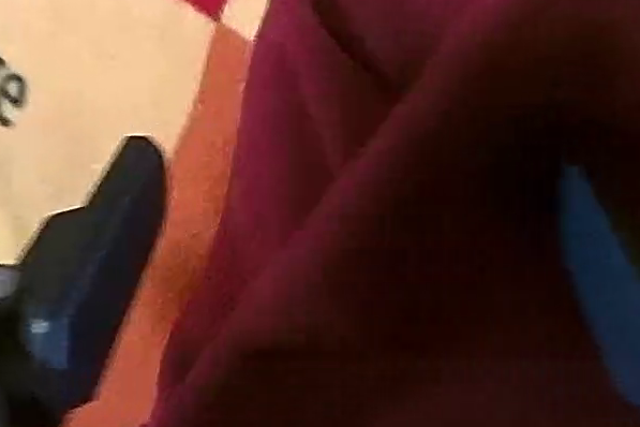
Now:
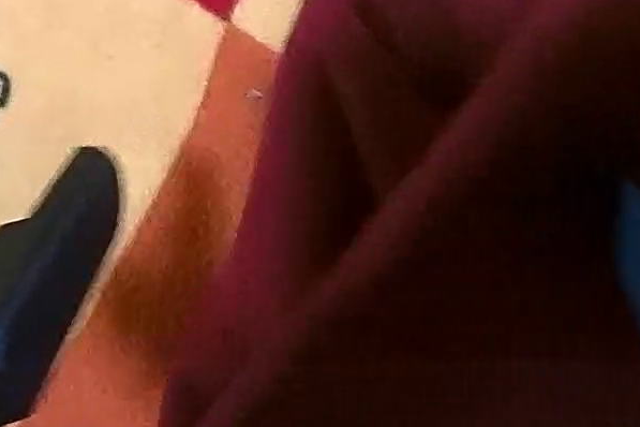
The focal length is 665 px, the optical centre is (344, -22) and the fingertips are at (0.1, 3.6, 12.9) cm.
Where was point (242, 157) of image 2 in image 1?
[230, 148]
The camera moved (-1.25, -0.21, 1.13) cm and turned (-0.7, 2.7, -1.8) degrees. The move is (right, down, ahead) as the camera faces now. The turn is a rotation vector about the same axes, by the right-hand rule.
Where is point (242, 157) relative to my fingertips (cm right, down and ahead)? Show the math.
Match in image 1: (230, 148)
Lens distortion: small
Corrected for the turn = (230, 148) rotated by (0.7, -2.7, 1.8) degrees = (193, 137)
Shift in x = 193 - 242 = -49 px
Pixels from centre = 193 - 344 = -151 px
Depth = (focal length * move right - pixels from centre * move ahead) / shift = (665 * (-1.25) - (-151) * 1.13) / (-49) = (-831.25 - (-170.63)) / (-49) = -660.62 / (-49) = 13.5 cm
Right of the camera = (x - centre x) * depth / focal length = (242 - 344) * 13.5 / 665 = -2.1 cm
Down from the camera = (y - centre y) * depth / focal length = (157 - (-22)) * 13.5 / 665 = 3.6 cm
From the fingertips = (right, down, depth) - fingertips = (-2.1, 3.6, 13.5) - (0.1, 3.6, 12.9) = (-2.2, 0.0, 0.6) cm
Would the fingertips close on that exact spot? maybe
